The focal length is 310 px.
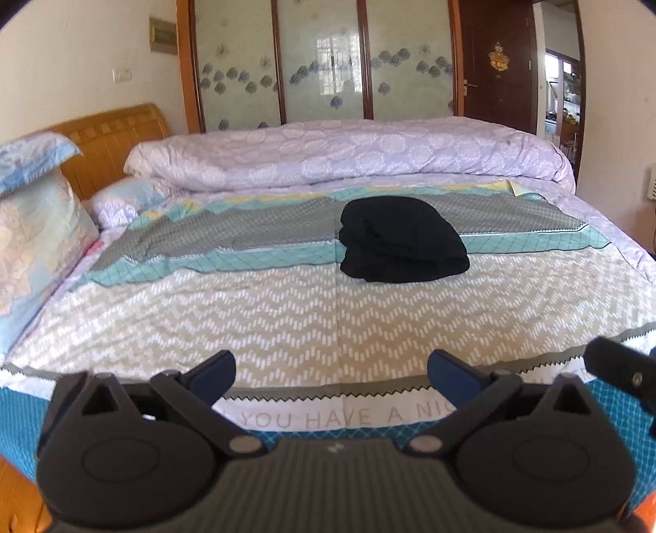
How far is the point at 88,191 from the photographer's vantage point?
962 millimetres

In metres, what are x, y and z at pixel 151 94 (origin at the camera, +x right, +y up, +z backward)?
(-1.241, 1.270, -1.496)

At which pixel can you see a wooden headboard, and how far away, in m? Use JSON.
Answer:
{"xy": [111, 140], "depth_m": 1.098}

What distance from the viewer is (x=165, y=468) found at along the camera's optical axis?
0.047m

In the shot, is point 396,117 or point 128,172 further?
point 396,117

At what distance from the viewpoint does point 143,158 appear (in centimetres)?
102.3

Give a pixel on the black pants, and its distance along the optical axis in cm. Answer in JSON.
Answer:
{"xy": [400, 242], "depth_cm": 48.4}

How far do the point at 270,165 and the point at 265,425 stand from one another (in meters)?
0.954

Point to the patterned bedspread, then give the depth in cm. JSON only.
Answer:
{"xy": [287, 312], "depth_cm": 45.6}

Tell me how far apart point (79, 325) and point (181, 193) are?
0.777 metres

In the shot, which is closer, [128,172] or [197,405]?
[197,405]

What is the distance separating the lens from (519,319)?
39.4cm

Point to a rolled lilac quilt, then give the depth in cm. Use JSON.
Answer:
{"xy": [349, 152], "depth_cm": 105.1}

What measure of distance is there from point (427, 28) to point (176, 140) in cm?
191.0

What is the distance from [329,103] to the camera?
79.63 inches

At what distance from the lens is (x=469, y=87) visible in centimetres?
194.5

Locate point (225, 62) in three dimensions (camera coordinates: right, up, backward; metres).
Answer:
(-0.853, 1.701, -1.800)

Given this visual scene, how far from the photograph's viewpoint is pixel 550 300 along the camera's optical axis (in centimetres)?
42.0

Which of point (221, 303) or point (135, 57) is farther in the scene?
point (135, 57)

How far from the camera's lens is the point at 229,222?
743mm

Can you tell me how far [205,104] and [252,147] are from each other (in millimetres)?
1307
